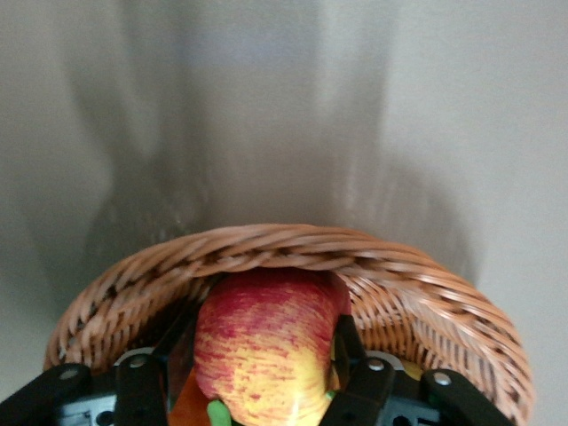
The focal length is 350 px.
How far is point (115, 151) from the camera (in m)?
0.175
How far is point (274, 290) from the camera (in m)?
0.137
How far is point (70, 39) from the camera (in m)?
0.153
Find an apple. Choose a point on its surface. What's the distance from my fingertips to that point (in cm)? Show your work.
Where the fingertips would meet: pixel (265, 346), depth ≈ 16.4 cm
Apple: pixel (267, 321), depth ≈ 13.1 cm
Ahead = object depth − fingertip depth = 13.1 − 16.4 = -3.3 cm
Right of the fingertips ≈ 0.3 cm
Down from the fingertips ≈ -2.2 cm
Straight-line distance = √(ahead² + right² + down²) = √((-3.3)² + 0.3² + (-2.2)²) = 4.0 cm
